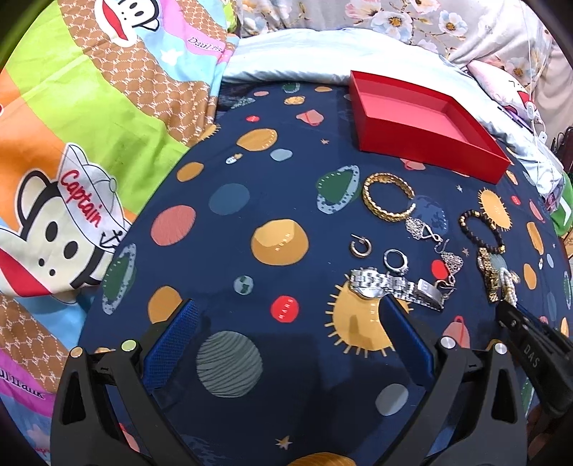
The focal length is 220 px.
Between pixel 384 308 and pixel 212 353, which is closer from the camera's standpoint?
pixel 384 308

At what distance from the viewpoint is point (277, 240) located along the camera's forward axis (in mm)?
183

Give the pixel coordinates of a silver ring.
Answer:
(396, 259)

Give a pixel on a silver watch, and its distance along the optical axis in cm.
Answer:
(394,286), 15.3 cm

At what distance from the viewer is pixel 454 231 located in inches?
7.17

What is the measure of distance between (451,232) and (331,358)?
0.173m

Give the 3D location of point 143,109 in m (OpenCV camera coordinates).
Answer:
(-0.240, -0.207, 0.268)

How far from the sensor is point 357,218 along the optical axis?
0.194m

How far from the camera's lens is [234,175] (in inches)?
9.15

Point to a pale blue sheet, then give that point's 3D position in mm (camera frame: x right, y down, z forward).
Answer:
(286, 54), at (0, -482, 452)

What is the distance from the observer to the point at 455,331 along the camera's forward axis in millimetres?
129

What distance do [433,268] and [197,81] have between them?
0.489 meters

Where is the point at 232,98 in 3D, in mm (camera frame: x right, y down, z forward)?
(-136, -335, 465)

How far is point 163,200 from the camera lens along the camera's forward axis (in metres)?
0.217

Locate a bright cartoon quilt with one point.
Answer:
[71, 150]

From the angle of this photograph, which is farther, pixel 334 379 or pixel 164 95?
pixel 164 95

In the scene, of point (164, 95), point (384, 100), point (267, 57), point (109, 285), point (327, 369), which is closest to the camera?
point (327, 369)

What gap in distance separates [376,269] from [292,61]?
504mm

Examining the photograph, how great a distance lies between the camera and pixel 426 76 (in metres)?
0.449

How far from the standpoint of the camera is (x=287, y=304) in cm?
15.3

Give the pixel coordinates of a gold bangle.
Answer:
[386,196]

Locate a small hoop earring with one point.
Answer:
(356, 245)

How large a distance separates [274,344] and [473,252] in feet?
0.697
